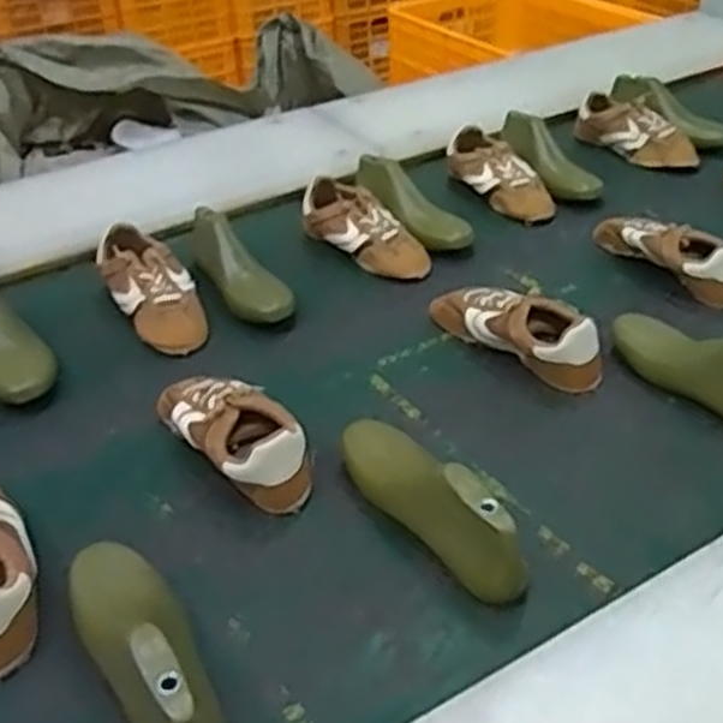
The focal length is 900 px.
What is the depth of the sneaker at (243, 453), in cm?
88.9
